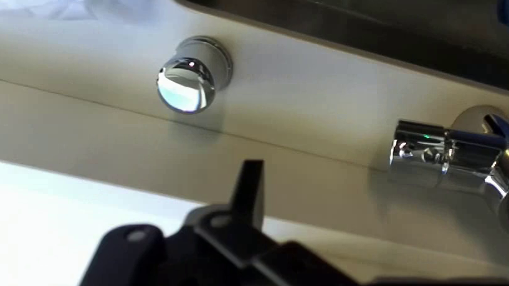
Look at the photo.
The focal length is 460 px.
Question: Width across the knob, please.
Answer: It measures about 37 millimetres.

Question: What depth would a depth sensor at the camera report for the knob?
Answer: Somewhere near 311 millimetres.

